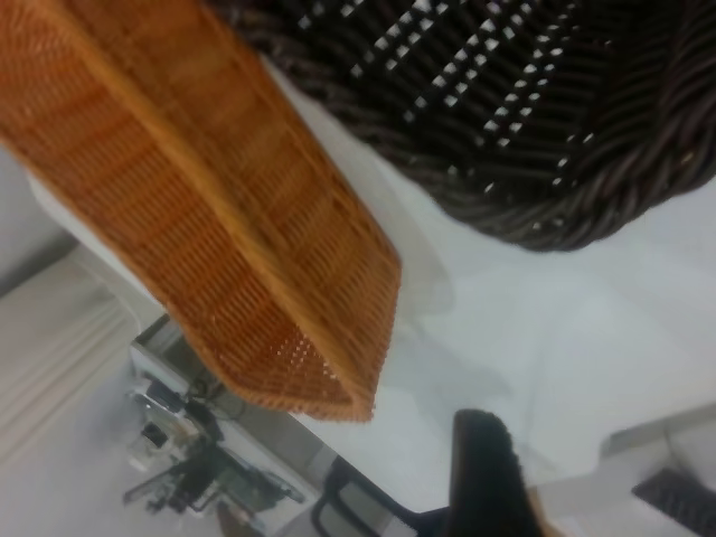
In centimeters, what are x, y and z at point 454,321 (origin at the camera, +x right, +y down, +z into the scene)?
(6.2, 2.8, 40.9)

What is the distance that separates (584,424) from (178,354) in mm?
1162

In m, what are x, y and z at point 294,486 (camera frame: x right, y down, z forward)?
(-0.128, 0.478, 1.542)

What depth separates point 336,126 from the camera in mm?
340

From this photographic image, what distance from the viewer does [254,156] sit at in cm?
32.0

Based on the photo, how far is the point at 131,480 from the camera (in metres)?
2.24

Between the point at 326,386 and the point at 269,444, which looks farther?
the point at 269,444

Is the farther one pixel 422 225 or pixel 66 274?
pixel 66 274

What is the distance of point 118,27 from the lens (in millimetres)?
274

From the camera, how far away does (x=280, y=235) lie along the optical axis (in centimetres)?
31.8

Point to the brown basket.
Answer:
(225, 224)

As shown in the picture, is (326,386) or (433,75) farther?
(326,386)

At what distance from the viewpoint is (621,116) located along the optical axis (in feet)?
0.50

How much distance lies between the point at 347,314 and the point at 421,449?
0.29m

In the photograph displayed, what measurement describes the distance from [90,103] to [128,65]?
156 mm

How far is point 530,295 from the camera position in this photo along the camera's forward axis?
1.137ft

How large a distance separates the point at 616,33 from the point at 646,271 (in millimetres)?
128

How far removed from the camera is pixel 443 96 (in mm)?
186
